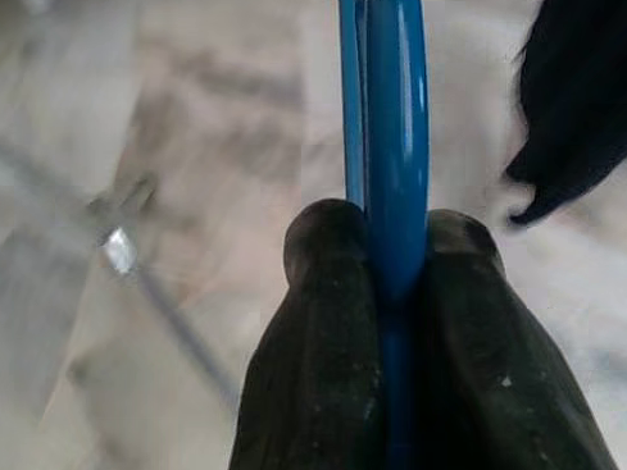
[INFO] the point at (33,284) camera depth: 862 mm
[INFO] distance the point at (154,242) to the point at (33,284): 199 mm
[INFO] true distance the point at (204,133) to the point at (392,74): 895 mm
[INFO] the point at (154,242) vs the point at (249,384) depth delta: 801 mm
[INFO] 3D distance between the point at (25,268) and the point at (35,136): 240 mm
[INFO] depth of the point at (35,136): 943 mm
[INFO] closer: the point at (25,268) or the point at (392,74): the point at (392,74)
